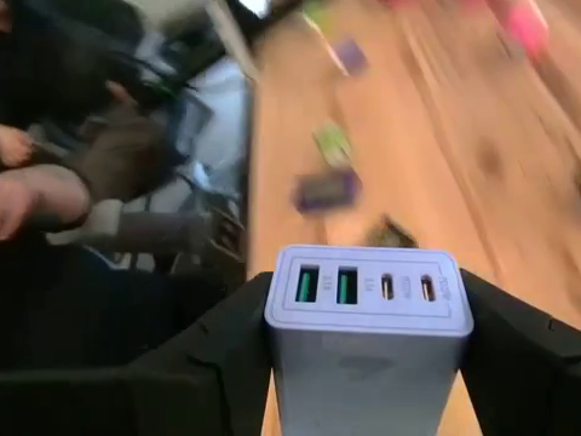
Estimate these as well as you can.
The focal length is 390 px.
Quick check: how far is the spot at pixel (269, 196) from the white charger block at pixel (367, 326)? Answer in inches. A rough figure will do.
15 inches.
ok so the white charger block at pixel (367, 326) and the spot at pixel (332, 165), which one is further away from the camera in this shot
The spot at pixel (332, 165).
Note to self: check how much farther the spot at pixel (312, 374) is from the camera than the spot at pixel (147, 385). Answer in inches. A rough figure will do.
2 inches.
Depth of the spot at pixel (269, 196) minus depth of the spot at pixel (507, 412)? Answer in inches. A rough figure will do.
15 inches.
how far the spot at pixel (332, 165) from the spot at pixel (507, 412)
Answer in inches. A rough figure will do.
14 inches.
